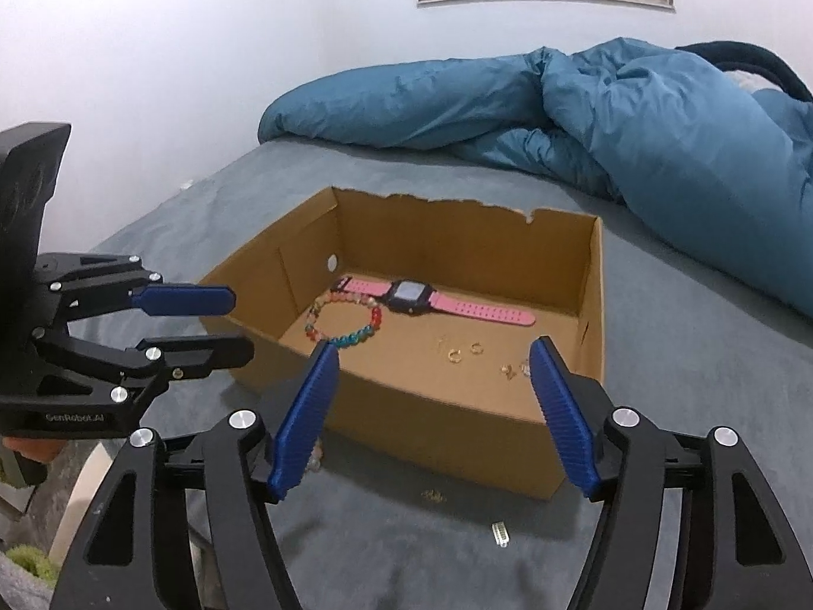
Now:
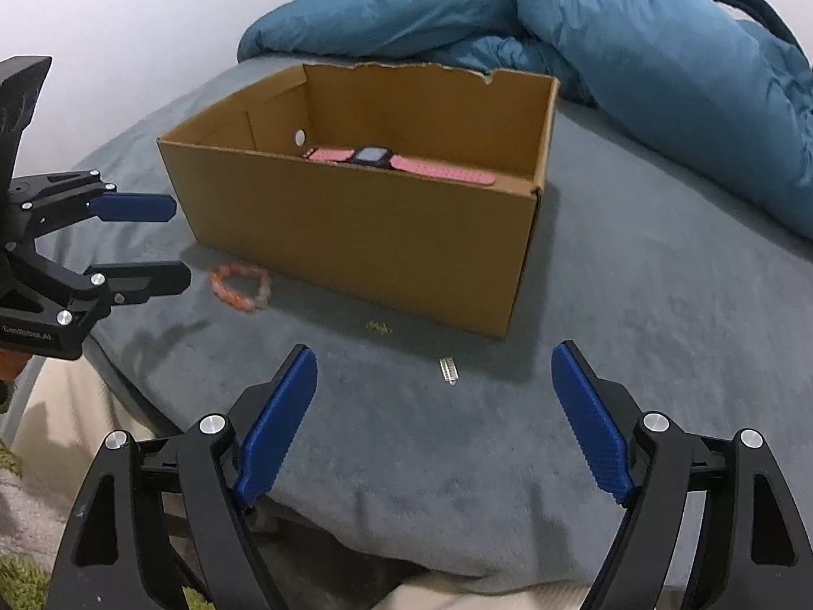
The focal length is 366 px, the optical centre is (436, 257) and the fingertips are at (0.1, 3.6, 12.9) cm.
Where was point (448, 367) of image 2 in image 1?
[500, 531]
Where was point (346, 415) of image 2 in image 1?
[408, 576]
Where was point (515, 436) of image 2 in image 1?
[558, 587]
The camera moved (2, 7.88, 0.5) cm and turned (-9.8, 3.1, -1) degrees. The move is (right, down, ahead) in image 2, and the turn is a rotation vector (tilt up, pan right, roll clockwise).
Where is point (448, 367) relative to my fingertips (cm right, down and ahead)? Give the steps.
Same point in image 1: (500, 531)
Lens distortion: too large to triangulate
Depth ~ 20.9 cm
Right of the camera ~ 0.7 cm
Down from the camera ~ 6.5 cm
From the fingertips = (right, down, depth) - fingertips = (0.7, 6.5, 20.9) - (0.1, 3.6, 12.9) = (0.6, 2.9, 8.0) cm
Between the fingers? no
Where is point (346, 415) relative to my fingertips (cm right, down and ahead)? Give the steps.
Same point in image 1: (408, 576)
Lens distortion: too large to triangulate
Depth ~ 18.5 cm
Right of the camera ~ -5.0 cm
Down from the camera ~ 8.7 cm
From the fingertips = (right, down, depth) - fingertips = (-5.0, 8.7, 18.5) - (0.1, 3.6, 12.9) = (-5.1, 5.1, 5.6) cm
Between the fingers? no
